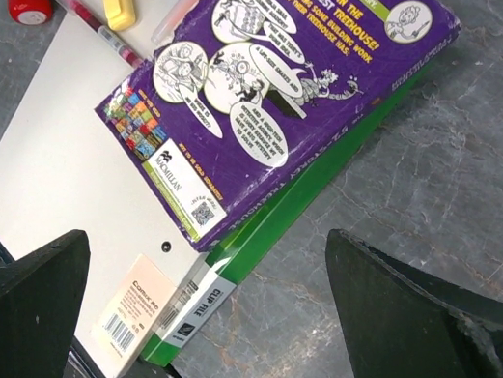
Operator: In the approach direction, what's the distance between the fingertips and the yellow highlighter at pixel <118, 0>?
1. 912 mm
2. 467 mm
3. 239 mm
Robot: 3. 239 mm
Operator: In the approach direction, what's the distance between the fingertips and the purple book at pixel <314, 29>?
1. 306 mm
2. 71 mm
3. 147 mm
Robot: 3. 147 mm
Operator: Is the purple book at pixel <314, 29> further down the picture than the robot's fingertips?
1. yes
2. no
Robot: 2. no
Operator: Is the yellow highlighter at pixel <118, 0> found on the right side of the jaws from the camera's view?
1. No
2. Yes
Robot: 1. No
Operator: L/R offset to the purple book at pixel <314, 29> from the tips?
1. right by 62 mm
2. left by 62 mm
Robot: 1. right by 62 mm
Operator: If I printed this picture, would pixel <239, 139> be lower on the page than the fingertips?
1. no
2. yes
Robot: 1. no
